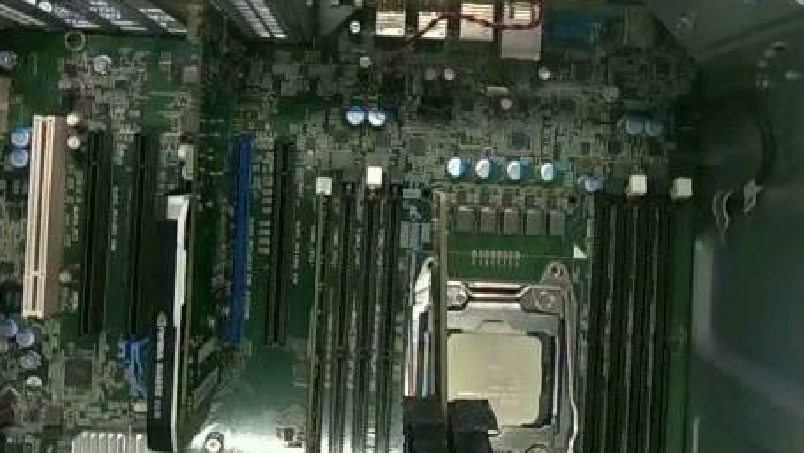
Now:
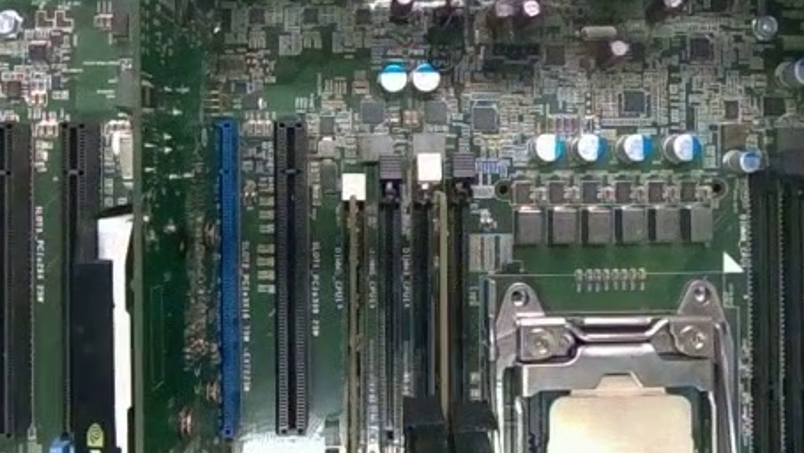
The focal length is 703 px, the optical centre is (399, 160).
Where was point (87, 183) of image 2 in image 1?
[149, 173]
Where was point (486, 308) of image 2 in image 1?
[410, 272]
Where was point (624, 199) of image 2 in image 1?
[508, 204]
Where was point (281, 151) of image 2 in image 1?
[279, 159]
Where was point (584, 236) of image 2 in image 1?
[478, 227]
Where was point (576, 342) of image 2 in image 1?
[468, 298]
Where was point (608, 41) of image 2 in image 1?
[500, 98]
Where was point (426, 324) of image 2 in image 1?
[368, 280]
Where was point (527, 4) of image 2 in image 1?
[446, 72]
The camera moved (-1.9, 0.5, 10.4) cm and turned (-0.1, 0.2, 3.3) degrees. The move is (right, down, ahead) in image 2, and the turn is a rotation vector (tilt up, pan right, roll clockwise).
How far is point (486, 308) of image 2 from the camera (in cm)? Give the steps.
In image 1: (410, 272)
Lens distortion: small
Without the rotation = (410, 272) rotated by (0.1, -0.2, -3.3) degrees = (414, 270)
Disparity in x = 414 - 486 = -72 px
Pixels from centre = 414 - 399 = 15 px
Depth = (focal length × move right - pixels from centre × move ahead) / disparity = (703 × (-1.9) - 15 × 10.4) / (-72) = (-1335.7 - 156) / (-72) = -1491.7 / (-72) = 20.7 cm
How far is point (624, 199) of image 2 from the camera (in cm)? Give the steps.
In image 1: (508, 204)
Lens distortion: small
Without the rotation = (508, 204) rotated by (0.1, -0.2, -3.3) degrees = (508, 196)
Disparity in x = 508 - 624 = -116 px
Pixels from centre = 508 - 399 = 109 px
Depth = (focal length × move right - pixels from centre × move ahead) / disparity = (703 × (-1.9) - 109 × 10.4) / (-116) = (-1335.7 - 1133.6) / (-116) = -2469.3 / (-116) = 21.3 cm
